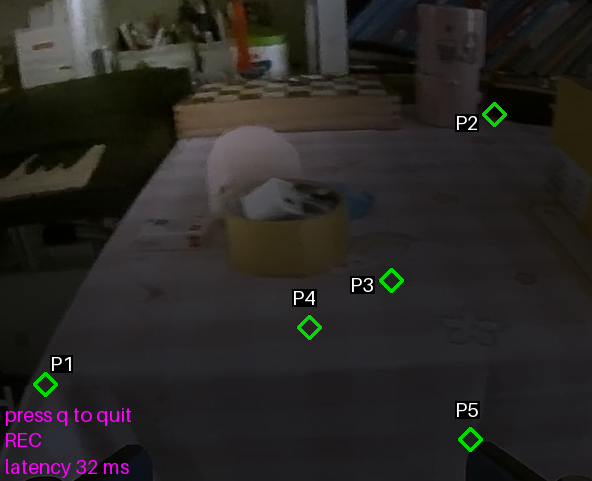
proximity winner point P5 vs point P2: point P5
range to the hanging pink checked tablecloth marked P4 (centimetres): 32.7
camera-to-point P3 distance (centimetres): 37.1
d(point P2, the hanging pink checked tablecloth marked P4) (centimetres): 56.9
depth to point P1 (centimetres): 30.5
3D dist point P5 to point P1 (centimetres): 27.1
